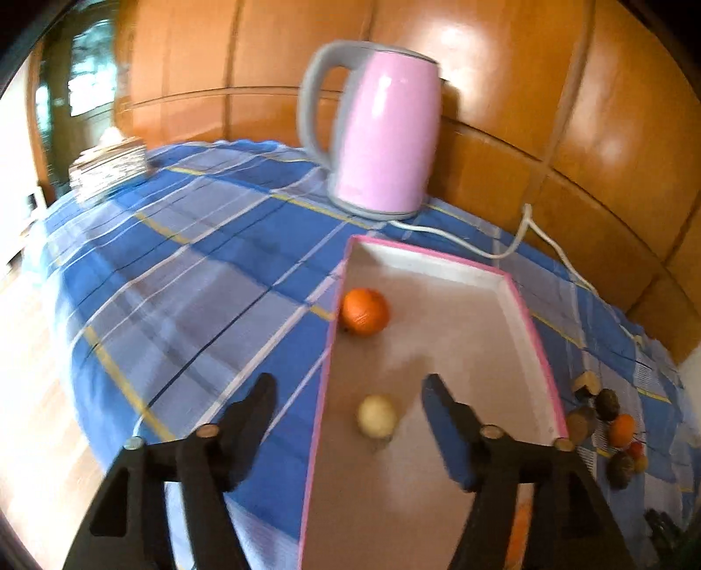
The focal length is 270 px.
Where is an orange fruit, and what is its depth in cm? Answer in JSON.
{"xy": [363, 307], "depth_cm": 19.4}
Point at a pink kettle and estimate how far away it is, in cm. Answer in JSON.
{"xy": [378, 163], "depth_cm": 30.3}
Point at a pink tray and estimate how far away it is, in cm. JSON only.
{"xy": [380, 505], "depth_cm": 12.8}
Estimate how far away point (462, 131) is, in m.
0.382
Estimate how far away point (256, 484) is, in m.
0.126
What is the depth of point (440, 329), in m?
0.234
